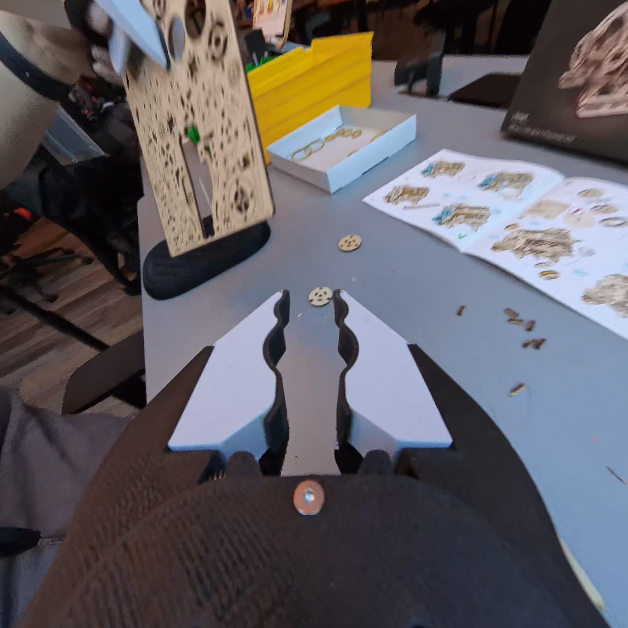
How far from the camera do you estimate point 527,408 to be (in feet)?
0.54

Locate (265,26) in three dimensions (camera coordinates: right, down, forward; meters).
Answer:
(-0.179, -1.063, 0.976)

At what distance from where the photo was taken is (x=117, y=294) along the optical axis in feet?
5.76

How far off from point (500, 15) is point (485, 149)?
313.4 centimetres

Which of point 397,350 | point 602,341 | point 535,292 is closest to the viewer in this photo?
point 397,350

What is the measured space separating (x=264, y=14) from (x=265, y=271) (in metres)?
1.25

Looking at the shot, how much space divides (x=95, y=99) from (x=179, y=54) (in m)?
1.09

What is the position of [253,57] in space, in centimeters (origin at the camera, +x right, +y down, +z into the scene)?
(-21.1, -90.0, 92.3)

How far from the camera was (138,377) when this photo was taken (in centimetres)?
43.5

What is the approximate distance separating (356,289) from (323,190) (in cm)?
20.8

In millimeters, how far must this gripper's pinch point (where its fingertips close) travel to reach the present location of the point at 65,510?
272

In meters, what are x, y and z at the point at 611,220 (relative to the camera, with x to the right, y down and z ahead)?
(0.251, -0.079, 0.222)

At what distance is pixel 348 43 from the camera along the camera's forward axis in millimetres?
500

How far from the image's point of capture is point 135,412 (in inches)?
43.74

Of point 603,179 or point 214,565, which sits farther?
point 603,179

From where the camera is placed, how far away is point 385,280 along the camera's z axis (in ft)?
0.84

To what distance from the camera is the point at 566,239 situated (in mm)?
223

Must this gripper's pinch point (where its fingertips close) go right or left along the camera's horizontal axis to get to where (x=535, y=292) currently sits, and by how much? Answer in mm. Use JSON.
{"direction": "right", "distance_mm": 176}

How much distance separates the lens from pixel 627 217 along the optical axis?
0.22 m

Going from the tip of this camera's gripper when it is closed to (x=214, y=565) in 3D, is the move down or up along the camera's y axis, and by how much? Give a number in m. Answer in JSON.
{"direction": "down", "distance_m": 0.053}

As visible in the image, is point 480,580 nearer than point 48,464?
Yes

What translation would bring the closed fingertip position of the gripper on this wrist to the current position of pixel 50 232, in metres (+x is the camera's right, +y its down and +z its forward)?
(-2.737, -0.837, 2.582)

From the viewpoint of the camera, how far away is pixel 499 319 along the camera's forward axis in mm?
203

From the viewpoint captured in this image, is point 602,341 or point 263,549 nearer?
point 263,549

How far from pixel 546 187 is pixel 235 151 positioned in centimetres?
30.3

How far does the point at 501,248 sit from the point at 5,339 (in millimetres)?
2790

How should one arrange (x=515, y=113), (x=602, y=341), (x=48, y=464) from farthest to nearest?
(x=515, y=113), (x=48, y=464), (x=602, y=341)
